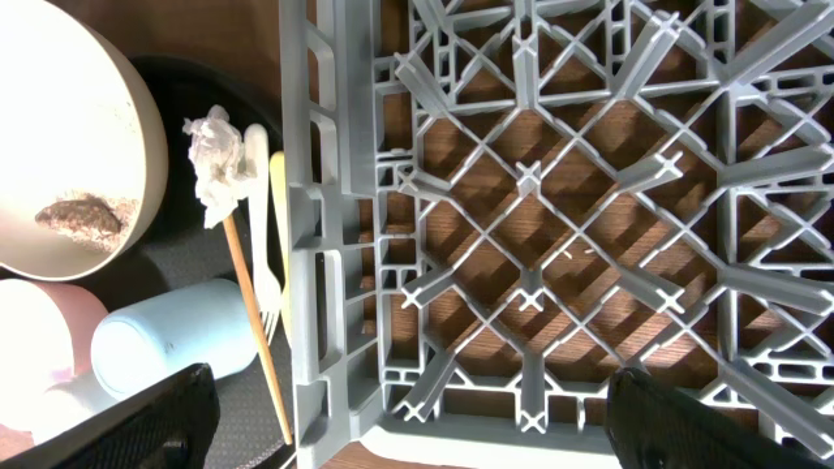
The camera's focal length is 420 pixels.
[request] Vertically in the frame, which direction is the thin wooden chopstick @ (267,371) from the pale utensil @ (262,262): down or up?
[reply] down
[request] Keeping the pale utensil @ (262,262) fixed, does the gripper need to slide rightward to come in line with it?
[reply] nope
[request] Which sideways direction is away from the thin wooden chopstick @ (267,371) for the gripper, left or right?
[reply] right
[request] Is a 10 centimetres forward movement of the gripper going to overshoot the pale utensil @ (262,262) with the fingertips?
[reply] nope
